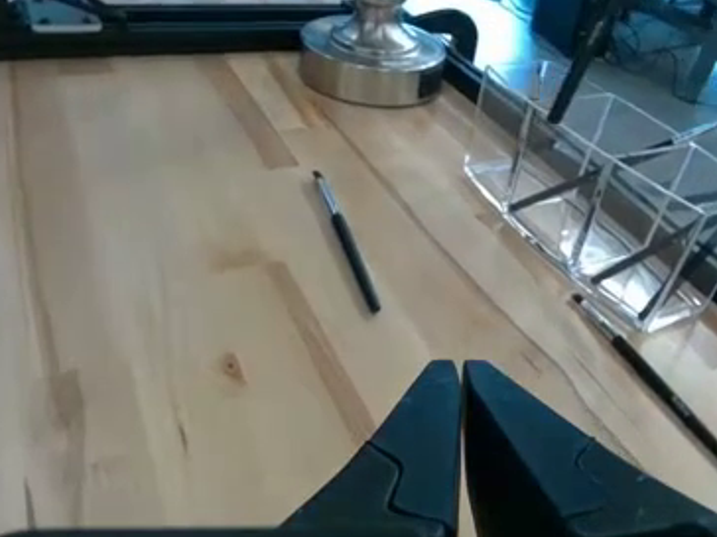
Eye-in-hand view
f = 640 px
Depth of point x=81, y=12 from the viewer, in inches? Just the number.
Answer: 21.6
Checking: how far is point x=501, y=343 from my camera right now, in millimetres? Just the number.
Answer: 320
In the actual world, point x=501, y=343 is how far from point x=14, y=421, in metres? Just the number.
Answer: 0.216
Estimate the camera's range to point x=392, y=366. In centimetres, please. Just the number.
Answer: 30.1
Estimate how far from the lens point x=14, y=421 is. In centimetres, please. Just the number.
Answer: 25.9
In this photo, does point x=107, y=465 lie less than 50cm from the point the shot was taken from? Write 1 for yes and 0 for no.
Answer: 1
